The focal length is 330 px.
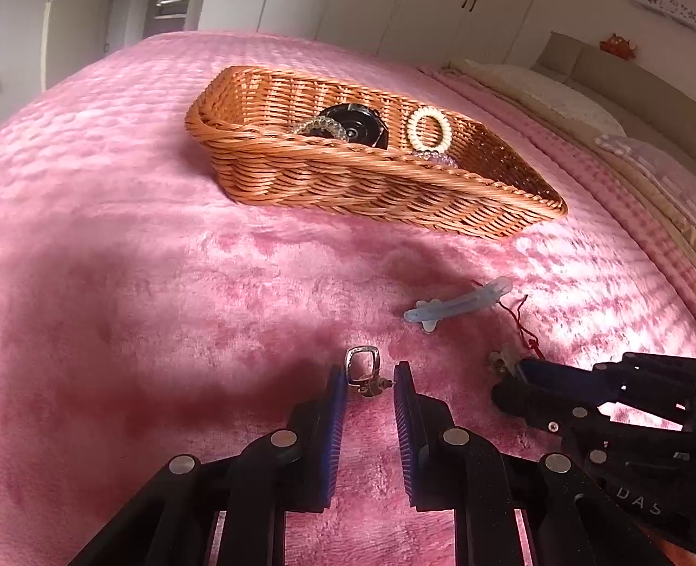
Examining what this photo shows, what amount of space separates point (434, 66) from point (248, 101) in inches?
85.57

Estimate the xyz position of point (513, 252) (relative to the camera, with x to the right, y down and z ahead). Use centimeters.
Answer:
(14.4, -2.7, 26.6)

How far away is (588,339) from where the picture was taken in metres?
0.209

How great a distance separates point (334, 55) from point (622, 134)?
1.118 m

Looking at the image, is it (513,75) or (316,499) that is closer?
(316,499)

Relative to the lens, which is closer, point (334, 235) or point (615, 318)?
point (334, 235)

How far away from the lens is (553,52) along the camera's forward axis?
1277mm

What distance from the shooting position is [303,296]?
6.45 inches

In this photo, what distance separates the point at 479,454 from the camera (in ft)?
0.215

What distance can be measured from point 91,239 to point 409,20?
2.241 meters

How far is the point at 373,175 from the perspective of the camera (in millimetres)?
182

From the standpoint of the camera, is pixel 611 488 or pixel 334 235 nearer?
pixel 611 488

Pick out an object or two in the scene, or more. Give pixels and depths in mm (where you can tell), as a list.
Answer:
- small silver ring (362,367)
- pink bedspread (128,313): 126 mm
- wicker basket (372,188): 202 mm
- light blue hair clip (455,303): 184 mm
- cream bead bracelet (428,129)
- black watch (355,123): 238 mm

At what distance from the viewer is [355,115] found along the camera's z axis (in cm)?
23.2

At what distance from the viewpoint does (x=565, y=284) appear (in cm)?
25.6

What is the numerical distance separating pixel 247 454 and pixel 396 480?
6.6cm

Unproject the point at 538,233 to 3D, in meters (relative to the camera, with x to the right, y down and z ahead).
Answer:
(0.202, -0.055, 0.313)

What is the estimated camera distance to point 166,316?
0.433ft
